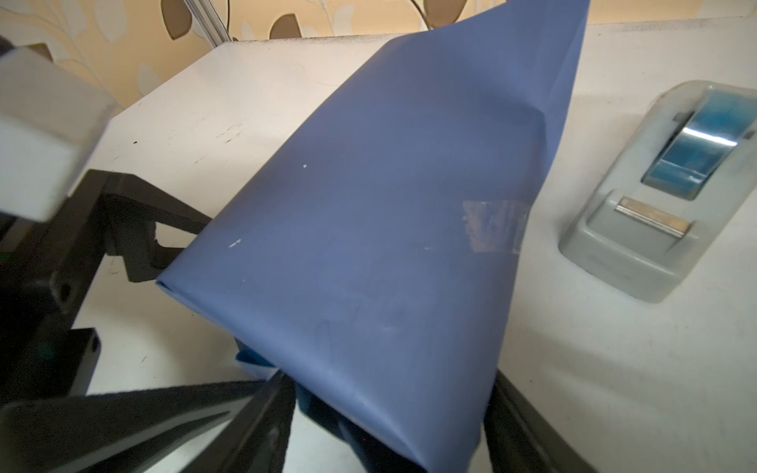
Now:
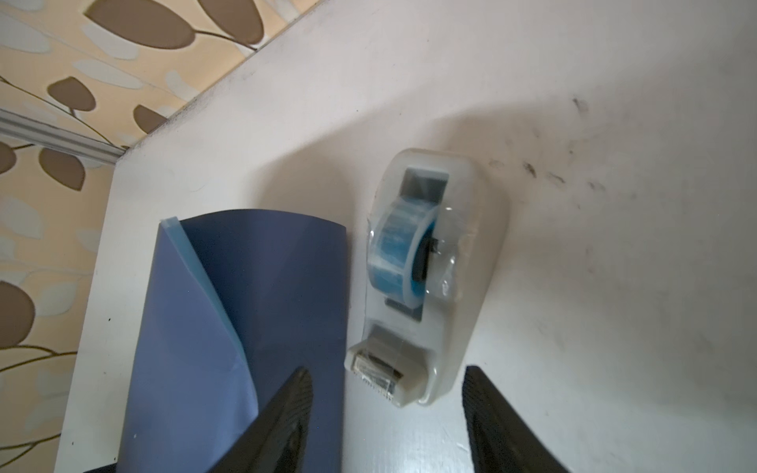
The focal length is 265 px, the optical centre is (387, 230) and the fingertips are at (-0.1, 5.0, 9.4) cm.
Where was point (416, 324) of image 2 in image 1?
[686, 201]
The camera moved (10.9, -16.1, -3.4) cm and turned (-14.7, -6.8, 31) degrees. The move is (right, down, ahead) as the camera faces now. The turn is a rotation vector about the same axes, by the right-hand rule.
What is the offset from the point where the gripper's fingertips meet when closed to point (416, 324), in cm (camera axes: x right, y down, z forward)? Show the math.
In image 1: (686, 201)
Lens distortion: small
Without the rotation = (686, 201) rotated by (14.7, 6.8, -31) degrees = (728, -101)
Shift in y = -101 − 324 = -425 px
Pixels from centre = -101 − 230 = -331 px
Depth = (focal length × move down − pixels from centre × move ahead) ÷ shift = (265 × (-16.1) − (-331) × (-3.4)) ÷ (-425) = (-4266.5 − 1125.4) ÷ (-425) = -5391.9 ÷ (-425) = 12.7 cm
Right of the camera ≈ 1.4 cm
Down from the camera ≈ 4.2 cm
Offset = (right, down, depth) − fingertips = (1.4, 4.2, 12.7) − (-0.1, 5.0, 9.4) = (1.5, -0.8, 3.3) cm
Is that point where the fingertips would close? no
